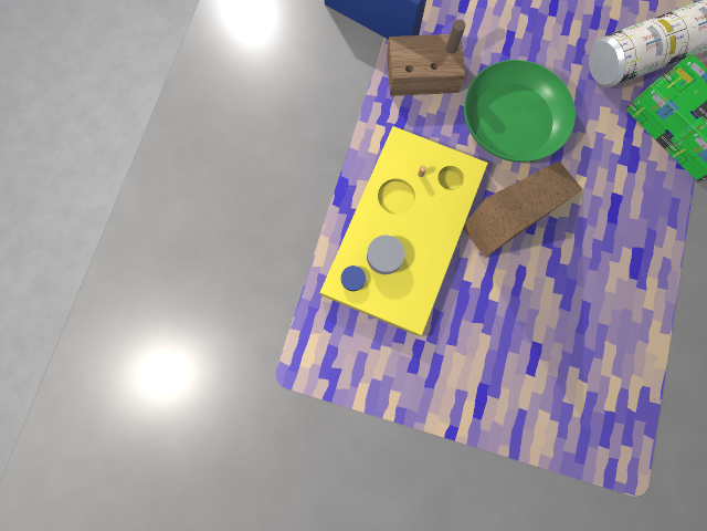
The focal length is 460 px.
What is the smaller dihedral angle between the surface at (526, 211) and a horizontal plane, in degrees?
33°
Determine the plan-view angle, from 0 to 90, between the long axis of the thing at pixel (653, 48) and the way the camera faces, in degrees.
65°
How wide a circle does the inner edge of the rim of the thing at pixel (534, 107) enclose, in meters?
0.12 meters
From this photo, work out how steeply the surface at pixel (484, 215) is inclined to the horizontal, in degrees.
90°
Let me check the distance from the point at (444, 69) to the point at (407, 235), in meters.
0.18 meters
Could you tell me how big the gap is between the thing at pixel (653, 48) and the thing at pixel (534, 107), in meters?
0.05 meters
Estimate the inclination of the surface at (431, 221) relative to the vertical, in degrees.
90°
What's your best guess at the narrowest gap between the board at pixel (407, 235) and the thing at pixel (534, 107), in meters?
0.01 meters
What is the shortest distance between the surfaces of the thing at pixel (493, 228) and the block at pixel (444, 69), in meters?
0.13 meters
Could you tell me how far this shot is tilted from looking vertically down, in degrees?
12°
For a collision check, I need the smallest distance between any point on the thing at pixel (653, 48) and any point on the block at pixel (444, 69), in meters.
0.15 meters
